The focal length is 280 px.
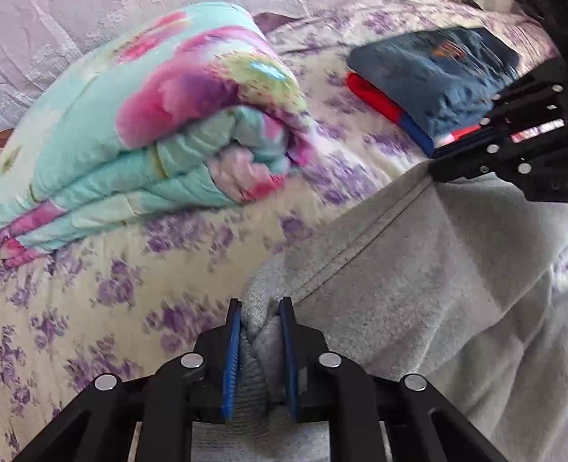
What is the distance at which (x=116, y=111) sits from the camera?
193 millimetres

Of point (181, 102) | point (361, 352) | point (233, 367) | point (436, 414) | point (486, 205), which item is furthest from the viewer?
point (181, 102)

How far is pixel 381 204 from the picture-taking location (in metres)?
0.157

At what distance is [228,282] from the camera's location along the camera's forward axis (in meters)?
0.205

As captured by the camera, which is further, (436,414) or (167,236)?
(167,236)

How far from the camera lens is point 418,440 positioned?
46 mm

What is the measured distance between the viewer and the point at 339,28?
1.447 feet

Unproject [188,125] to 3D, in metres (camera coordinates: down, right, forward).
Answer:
(-0.087, -0.076, 0.207)

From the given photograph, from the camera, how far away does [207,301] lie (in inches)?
7.73

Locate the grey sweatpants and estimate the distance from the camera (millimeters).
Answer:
[443, 304], 132 millimeters

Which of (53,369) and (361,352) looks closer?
(361,352)

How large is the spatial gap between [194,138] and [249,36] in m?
0.167

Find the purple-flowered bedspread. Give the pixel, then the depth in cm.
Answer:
[89, 304], 19.6 cm

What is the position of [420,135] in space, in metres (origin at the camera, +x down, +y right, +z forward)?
(-0.108, 0.156, 0.275)

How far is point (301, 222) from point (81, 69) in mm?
428

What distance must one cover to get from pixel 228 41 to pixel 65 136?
0.638 ft

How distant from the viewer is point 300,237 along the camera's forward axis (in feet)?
0.713

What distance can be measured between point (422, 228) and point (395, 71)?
22.6 cm

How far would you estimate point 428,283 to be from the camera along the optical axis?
136 mm
